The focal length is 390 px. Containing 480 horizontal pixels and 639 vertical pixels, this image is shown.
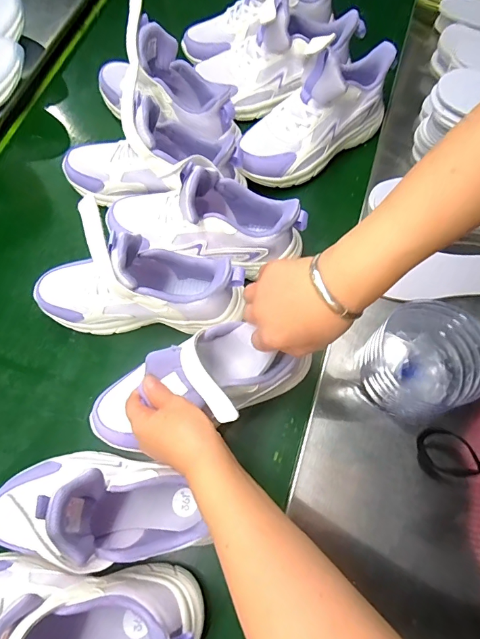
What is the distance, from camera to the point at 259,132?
54.5cm

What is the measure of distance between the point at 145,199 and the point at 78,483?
0.341m

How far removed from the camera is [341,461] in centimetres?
41.3

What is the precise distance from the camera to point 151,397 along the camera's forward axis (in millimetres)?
370

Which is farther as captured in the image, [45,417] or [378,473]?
[45,417]

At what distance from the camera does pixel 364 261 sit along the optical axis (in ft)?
0.863

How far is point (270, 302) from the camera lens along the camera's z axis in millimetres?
296

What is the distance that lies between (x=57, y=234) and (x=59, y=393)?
0.747ft

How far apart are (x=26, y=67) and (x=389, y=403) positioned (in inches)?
30.36

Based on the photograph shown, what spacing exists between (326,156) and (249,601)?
1.745 ft

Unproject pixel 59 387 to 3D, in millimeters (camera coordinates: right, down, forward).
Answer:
(-220, 83, 479)

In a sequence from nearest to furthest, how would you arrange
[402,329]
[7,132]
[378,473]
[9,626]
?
[9,626] < [378,473] < [402,329] < [7,132]

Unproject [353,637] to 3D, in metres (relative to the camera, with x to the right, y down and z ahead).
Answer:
(0.062, 0.174, 0.215)

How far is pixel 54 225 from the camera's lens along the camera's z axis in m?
0.562

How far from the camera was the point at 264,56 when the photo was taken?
0.567 m

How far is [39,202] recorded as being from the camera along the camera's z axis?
58.9 cm

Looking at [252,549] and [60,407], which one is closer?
[252,549]

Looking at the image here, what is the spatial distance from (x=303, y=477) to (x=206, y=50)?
64.7 centimetres

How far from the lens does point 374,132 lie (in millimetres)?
595

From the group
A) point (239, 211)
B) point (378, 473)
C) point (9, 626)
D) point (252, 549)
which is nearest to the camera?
point (252, 549)

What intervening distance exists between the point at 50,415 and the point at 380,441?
377 mm

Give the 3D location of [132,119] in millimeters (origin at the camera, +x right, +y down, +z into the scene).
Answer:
(-125, -232, 455)

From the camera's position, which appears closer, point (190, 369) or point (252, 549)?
point (252, 549)
